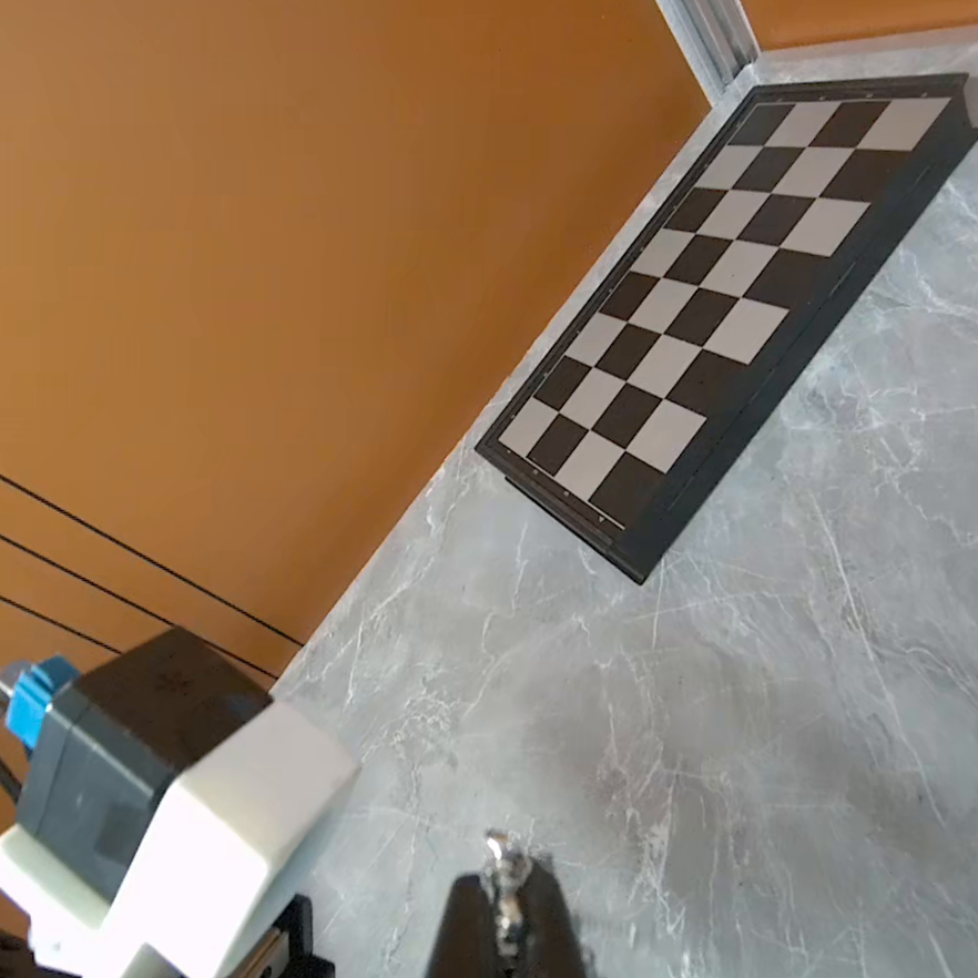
Tell me the distance from the viewpoint to the chessboard.
A. 43.8 cm
B. 24.3 cm
C. 13.4 cm
A. 43.8 cm

Give me the longest visible dimension of the chessboard.
A. 75.6 cm
B. 31.6 cm
C. 48.9 cm
D. 117.1 cm
B. 31.6 cm

